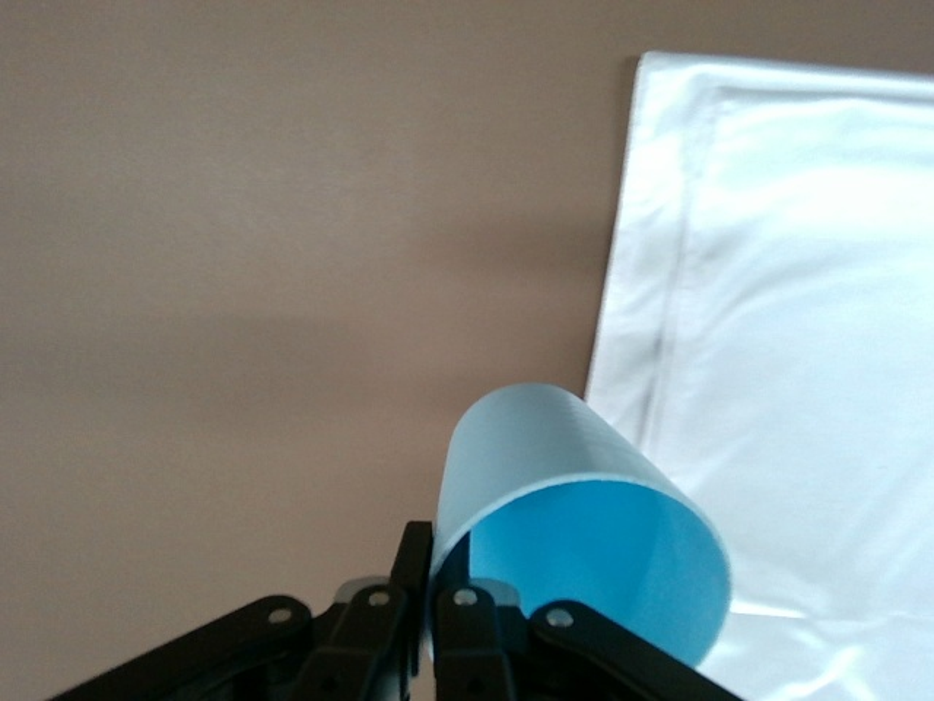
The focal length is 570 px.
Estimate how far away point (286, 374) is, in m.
0.368
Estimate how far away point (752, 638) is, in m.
0.418
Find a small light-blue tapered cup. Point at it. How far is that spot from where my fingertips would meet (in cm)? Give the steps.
Where the fingertips would meet: at (436, 570), depth ≈ 16.4 cm
Small light-blue tapered cup: at (569, 517), depth ≈ 21.3 cm
Ahead = object depth - fingertip depth = 21.3 - 16.4 = 4.9 cm
Right of the fingertips ≈ 4.7 cm
Down from the fingertips ≈ -0.2 cm
Straight-line distance = √(ahead² + right² + down²) = √(4.9² + 4.7² + (-0.2)²) = 6.8 cm
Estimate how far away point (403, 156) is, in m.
0.338
